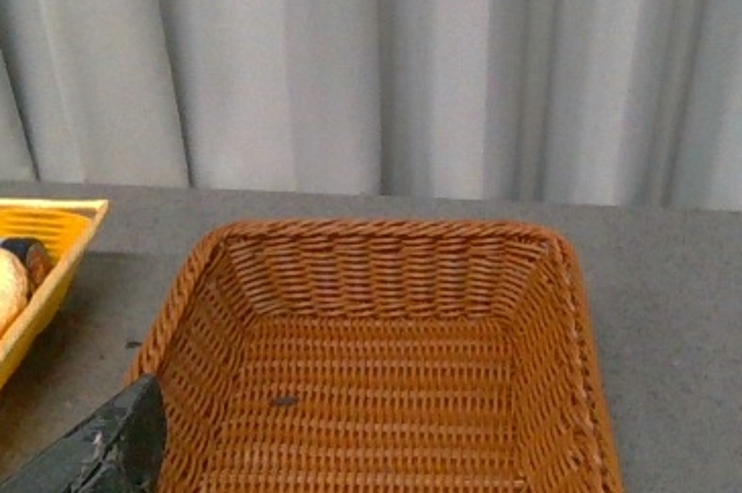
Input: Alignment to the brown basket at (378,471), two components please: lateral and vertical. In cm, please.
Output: 3 left; 26 down
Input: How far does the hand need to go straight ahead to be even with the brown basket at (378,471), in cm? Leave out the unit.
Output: 23
